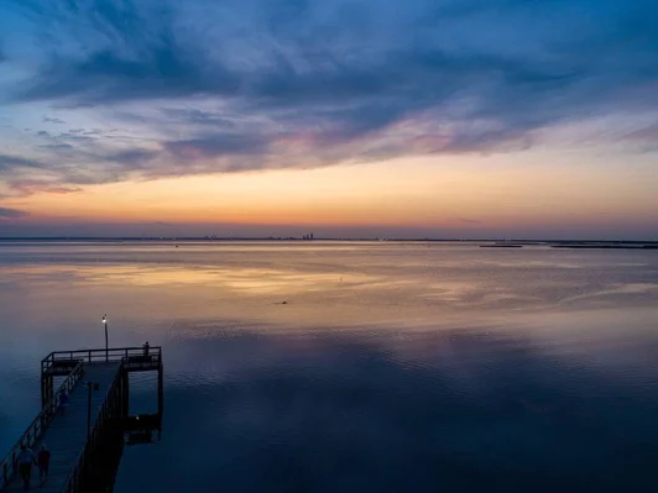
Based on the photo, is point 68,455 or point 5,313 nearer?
point 68,455

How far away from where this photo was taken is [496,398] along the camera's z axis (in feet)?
101

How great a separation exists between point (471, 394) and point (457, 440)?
21.8 feet

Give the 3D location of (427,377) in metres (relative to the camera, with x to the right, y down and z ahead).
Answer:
(6.16, 8.24, 35.04)

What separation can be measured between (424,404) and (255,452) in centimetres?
1035

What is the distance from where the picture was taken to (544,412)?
1136 inches

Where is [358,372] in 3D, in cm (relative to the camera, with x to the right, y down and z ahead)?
(188, 822, 3616)

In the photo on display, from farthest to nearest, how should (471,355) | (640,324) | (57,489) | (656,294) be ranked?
(656,294)
(640,324)
(471,355)
(57,489)

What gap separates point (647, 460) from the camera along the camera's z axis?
77.0 feet

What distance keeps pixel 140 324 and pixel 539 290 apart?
5576cm

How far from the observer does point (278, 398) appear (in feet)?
102

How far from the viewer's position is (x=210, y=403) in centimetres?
3007

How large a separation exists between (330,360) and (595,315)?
33.0m

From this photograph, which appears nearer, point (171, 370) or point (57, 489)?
point (57, 489)

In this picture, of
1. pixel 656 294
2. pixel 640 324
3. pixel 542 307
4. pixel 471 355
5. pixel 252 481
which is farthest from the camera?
pixel 656 294

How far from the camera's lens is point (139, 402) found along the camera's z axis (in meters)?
30.6

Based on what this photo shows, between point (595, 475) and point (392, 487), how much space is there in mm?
8126

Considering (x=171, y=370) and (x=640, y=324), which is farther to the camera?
(x=640, y=324)

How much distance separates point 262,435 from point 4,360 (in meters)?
23.9

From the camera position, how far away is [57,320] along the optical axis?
55190 millimetres

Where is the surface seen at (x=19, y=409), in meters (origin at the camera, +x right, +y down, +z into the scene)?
(-16.25, 8.57, 28.64)

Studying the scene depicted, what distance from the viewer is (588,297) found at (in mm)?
73137

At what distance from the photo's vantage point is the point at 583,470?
74.3ft
